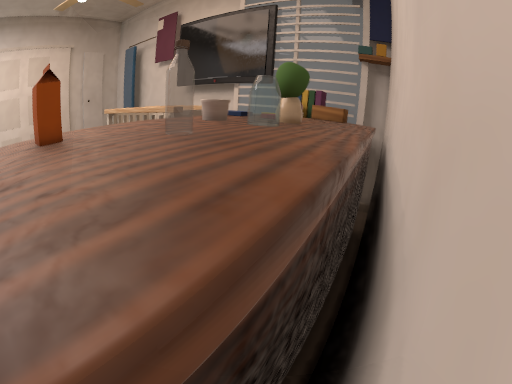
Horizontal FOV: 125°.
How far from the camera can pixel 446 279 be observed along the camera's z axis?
2.37 inches

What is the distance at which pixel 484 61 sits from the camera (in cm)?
4.5

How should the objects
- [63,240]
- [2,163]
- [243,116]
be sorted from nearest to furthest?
[63,240], [2,163], [243,116]

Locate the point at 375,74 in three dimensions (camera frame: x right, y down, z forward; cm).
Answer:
(123.7, -121.6, 201.2)

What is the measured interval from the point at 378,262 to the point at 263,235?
227 mm

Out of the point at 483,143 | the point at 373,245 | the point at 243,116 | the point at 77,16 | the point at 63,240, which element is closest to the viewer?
the point at 483,143

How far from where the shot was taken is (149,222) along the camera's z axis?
123 millimetres

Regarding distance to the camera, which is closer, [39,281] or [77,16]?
[39,281]

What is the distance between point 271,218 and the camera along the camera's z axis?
0.139m

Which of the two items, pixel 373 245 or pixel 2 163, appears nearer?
pixel 2 163

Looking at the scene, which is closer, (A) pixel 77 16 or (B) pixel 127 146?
(B) pixel 127 146

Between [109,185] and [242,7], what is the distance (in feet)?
10.458

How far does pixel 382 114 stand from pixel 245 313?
2.542 m

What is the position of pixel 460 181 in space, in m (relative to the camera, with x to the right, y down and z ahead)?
(0.082, -0.004, 0.069)

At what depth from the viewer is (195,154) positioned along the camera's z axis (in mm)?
287

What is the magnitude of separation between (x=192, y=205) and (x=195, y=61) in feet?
10.831

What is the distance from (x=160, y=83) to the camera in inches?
140.04

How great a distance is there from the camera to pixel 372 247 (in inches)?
17.44

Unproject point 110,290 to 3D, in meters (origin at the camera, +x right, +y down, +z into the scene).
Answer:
(-0.055, 0.037, 0.072)

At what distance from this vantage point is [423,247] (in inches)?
3.98

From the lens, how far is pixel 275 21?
2.168 m

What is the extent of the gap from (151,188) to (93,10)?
207.39 inches

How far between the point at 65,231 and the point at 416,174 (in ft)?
0.832
